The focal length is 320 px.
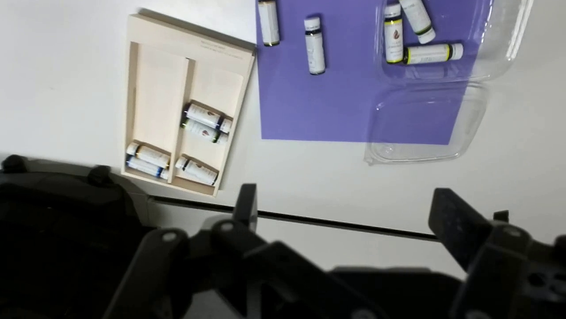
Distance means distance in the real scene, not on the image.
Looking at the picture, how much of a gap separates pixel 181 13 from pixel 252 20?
0.338ft

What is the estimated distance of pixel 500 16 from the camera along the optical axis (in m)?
0.452

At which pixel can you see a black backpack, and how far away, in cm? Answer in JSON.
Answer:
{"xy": [68, 243], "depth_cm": 56.4}

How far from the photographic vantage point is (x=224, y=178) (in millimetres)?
624

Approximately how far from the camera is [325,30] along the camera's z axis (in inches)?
18.56

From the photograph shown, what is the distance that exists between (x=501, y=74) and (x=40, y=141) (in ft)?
2.603

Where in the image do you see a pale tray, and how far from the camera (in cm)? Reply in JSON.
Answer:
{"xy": [158, 97], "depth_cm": 53.8}

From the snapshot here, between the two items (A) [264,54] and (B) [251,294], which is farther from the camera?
(A) [264,54]

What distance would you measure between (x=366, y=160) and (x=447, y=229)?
453 mm

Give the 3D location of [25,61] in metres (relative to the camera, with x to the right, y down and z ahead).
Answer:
(-0.415, -0.159, 0.520)

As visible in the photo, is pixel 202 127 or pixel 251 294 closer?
pixel 251 294

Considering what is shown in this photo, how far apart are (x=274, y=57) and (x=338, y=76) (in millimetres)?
104

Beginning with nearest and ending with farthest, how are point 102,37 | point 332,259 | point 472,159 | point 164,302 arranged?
point 164,302 → point 102,37 → point 472,159 → point 332,259

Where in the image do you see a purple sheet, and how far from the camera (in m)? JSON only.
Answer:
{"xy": [314, 106], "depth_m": 0.536}

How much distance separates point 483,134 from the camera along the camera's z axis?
1.805 feet

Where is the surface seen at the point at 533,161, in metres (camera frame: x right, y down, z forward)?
(0.440, 0.001, 0.575)

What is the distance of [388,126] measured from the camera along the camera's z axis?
55.0 cm

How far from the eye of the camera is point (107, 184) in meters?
0.624

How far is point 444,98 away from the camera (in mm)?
519

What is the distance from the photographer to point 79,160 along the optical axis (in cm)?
61.8
